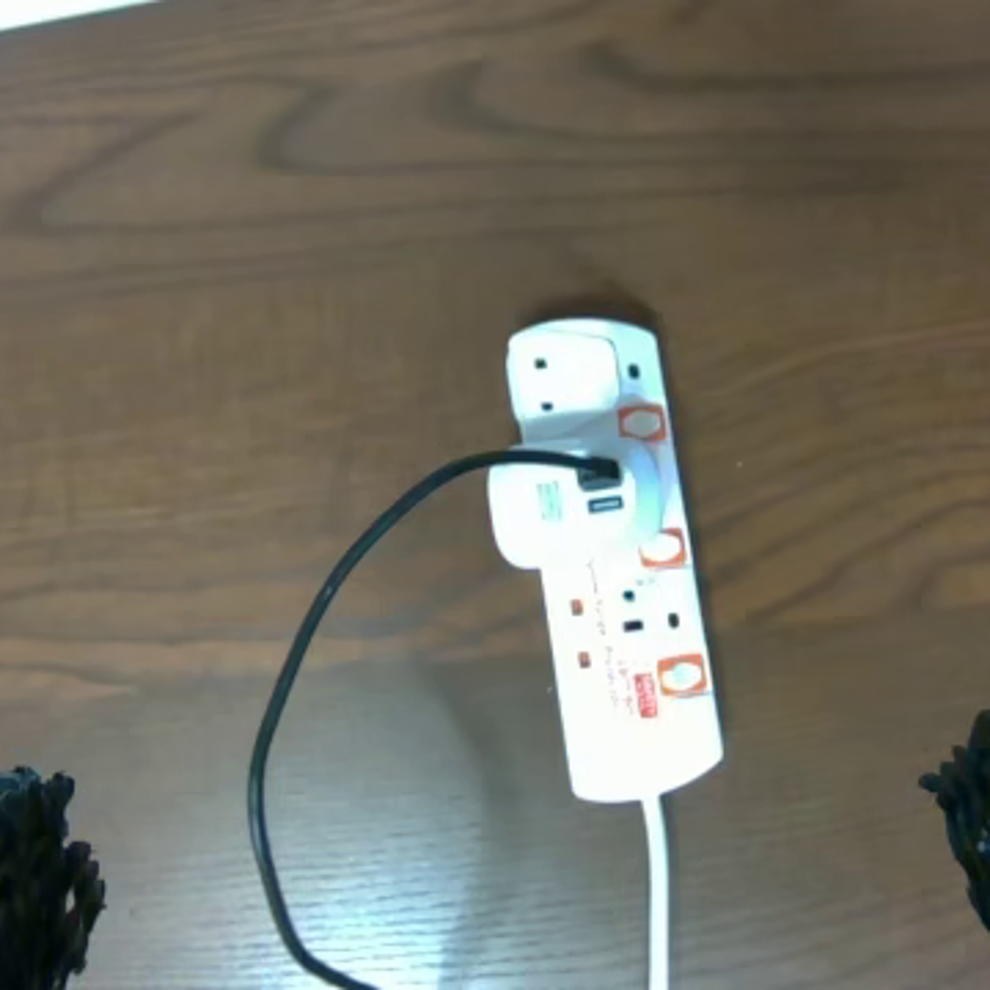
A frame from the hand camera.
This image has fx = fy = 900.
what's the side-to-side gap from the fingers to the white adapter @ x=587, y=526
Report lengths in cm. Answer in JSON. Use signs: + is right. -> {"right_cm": 4.3}
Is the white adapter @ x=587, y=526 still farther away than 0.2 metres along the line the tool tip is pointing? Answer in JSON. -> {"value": true}
